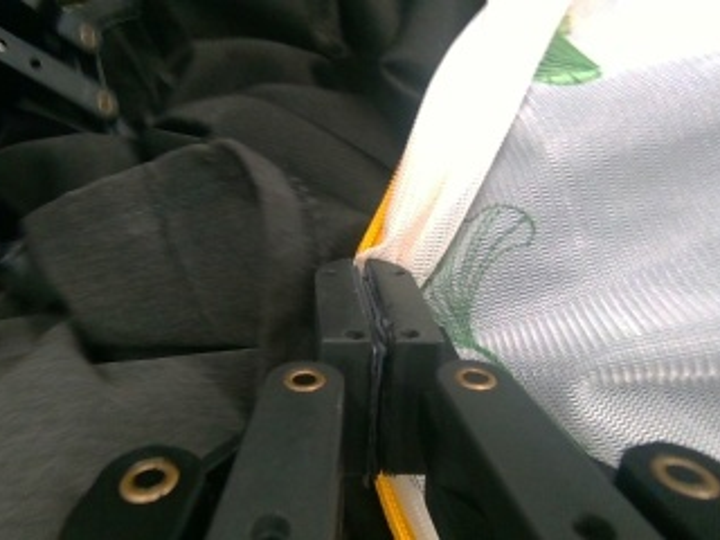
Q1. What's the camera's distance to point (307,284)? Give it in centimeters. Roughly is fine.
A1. 14 cm

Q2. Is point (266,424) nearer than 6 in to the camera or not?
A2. yes

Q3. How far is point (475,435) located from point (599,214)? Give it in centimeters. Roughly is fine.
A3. 10 cm

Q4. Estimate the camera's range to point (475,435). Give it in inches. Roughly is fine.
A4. 2 in

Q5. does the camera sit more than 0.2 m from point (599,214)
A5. no

